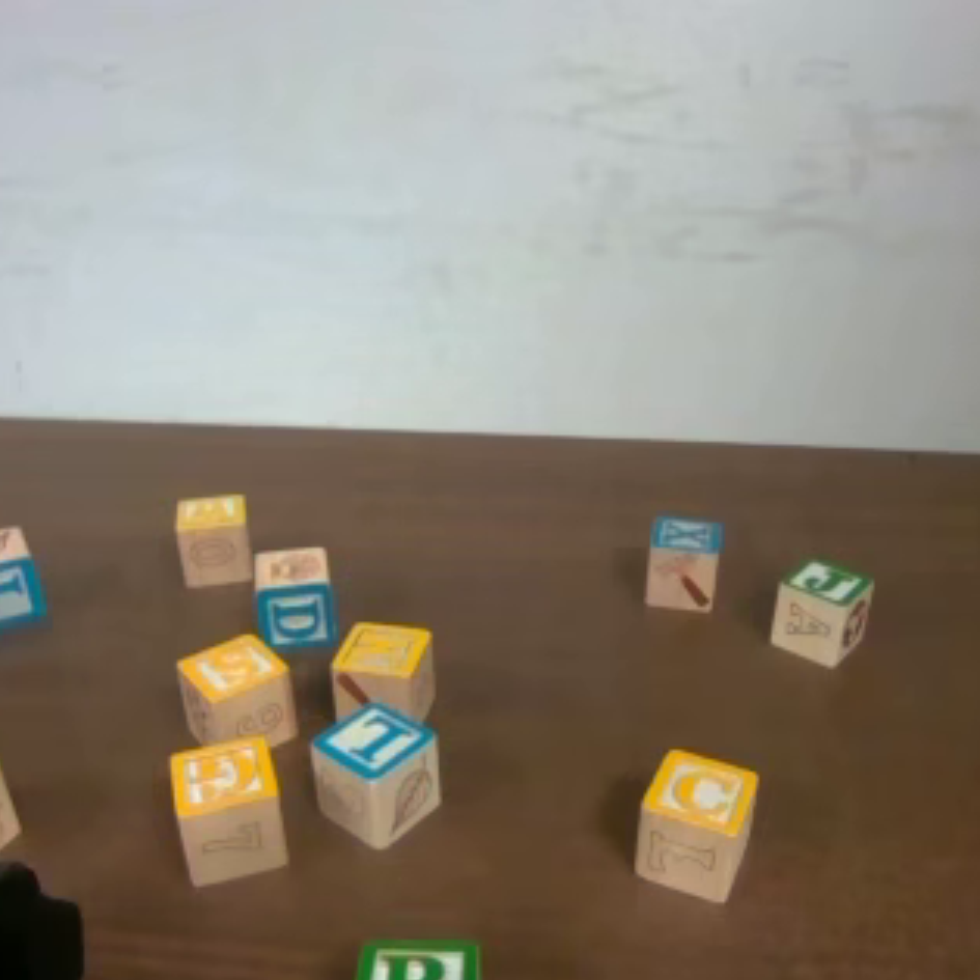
Judging by the image, how wide do you think the cube at x=698, y=804 is, in mm? Answer: My estimate is 33 millimetres.
